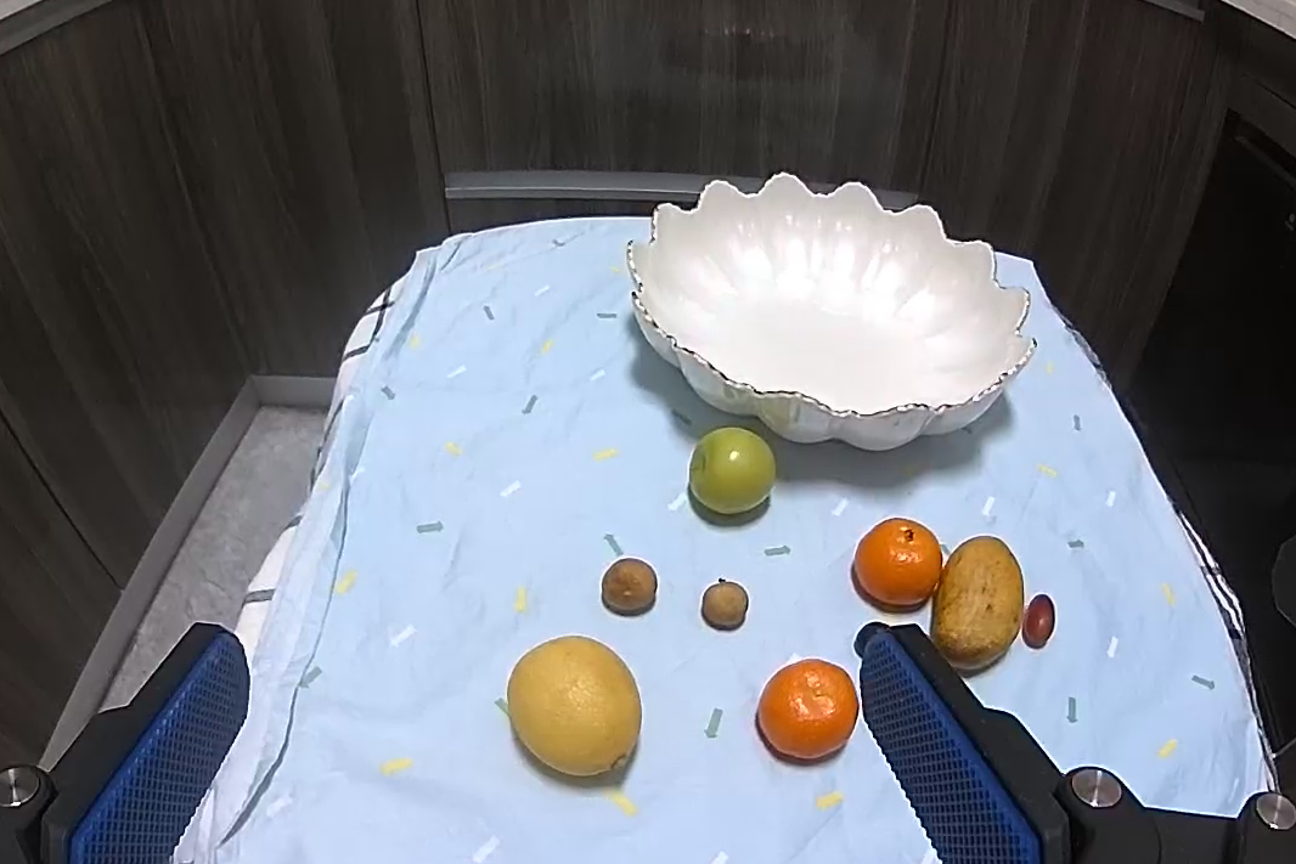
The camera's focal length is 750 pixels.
Turn the picture a full 360 degrees. Is the yellow lemon now to the left or right of the mango? left
Would the claim 'the yellow lemon sits to the left of the mango from the camera's view' be a mistake? no
